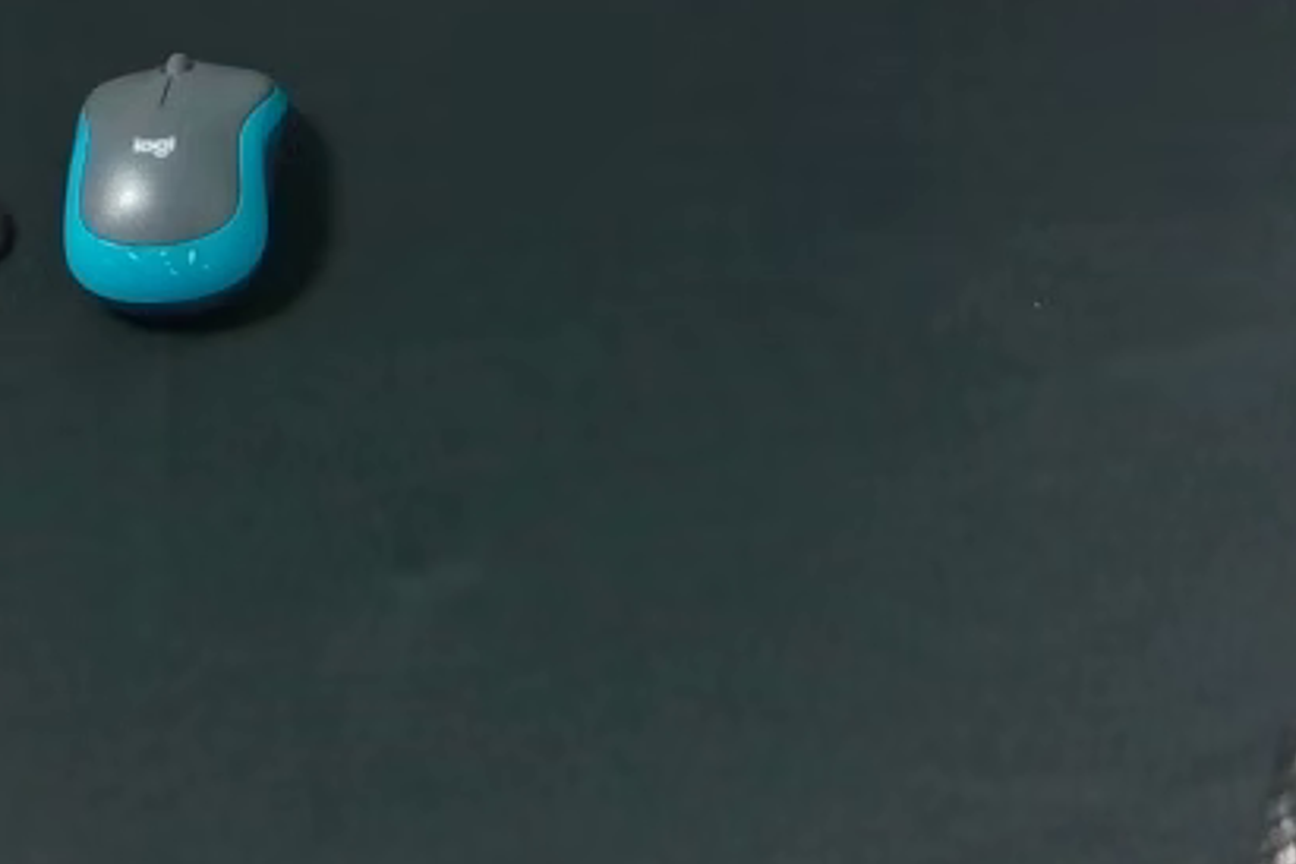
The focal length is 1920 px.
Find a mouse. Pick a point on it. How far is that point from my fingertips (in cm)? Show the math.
Where the fingertips would meet: pixel (497, 848), depth: about 12.0 cm
Mouse: pixel (175, 143), depth: about 50.2 cm
Forward = object depth - fingertip depth = 50.2 - 12.0 = 38.2 cm
Right of the fingertips: about -7.6 cm
Down from the fingertips: about -8.9 cm
Distance = sqrt(forward^2 + right^2 + down^2) = sqrt(38.2^2 + (-7.6)^2 + (-8.9)^2) = 40.0 cm
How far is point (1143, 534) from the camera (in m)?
0.437
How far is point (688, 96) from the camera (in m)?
0.556
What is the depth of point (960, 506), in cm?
44.6
